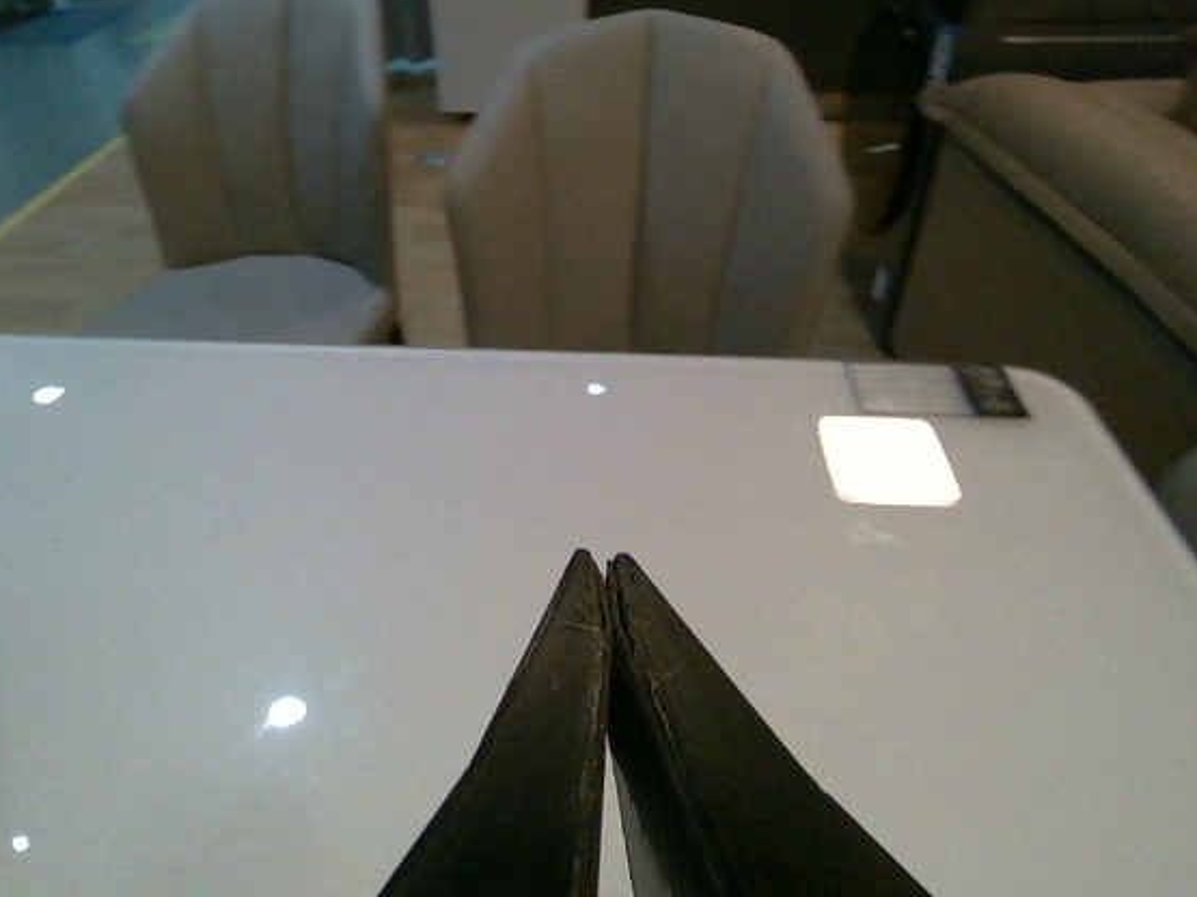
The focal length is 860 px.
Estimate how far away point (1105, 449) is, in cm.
67.7
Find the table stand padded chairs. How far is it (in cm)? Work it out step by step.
Pixel: (652, 188)
Edges: (447, 179), (848, 185)
Apparent size = √((848 - 447)² + (185 - 179)²) = 401 px
Physical size ≈ 42.9 cm
Distance = focal length × physical size / apparent size = 860 × 42.9 / 401 = 92.0 cm
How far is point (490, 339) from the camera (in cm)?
99.4
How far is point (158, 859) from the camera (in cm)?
42.1
